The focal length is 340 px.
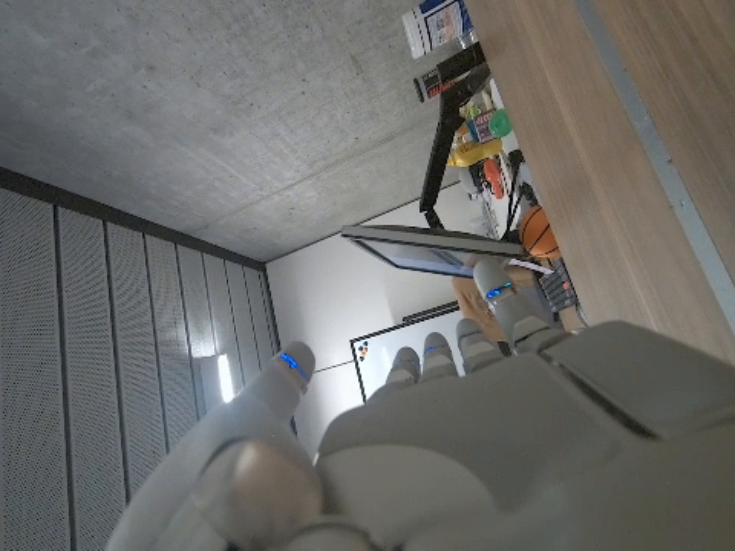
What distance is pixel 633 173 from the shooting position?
262mm

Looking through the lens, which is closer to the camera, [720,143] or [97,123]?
[720,143]

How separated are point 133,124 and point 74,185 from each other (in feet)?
1.535

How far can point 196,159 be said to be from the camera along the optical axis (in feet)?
4.804

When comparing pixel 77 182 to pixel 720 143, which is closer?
pixel 720 143

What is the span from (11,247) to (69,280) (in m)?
0.202

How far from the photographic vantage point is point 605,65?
0.845 ft

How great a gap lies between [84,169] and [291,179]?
876mm

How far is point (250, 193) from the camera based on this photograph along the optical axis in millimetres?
1809

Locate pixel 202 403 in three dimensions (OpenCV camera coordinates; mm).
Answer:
(-875, 626, 1730)

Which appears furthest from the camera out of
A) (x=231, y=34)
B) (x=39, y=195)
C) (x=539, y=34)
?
(x=39, y=195)

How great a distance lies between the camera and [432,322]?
1.984 meters

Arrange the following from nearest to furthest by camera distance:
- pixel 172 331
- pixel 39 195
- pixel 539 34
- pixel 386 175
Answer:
pixel 539 34
pixel 39 195
pixel 172 331
pixel 386 175

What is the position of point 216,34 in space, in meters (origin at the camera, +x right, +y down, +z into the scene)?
(-0.450, -0.656, 1.019)

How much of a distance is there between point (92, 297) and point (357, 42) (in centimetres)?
139.9

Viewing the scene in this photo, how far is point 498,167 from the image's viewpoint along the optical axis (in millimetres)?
1434

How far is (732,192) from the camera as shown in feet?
0.600

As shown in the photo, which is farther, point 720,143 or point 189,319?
point 189,319

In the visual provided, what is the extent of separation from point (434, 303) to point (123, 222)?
1.809 m

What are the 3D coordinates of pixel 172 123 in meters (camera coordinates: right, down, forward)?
(-0.731, -0.520, 1.258)

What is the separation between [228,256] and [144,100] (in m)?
1.256

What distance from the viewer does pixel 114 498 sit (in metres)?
1.212

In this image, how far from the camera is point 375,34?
1.178 m
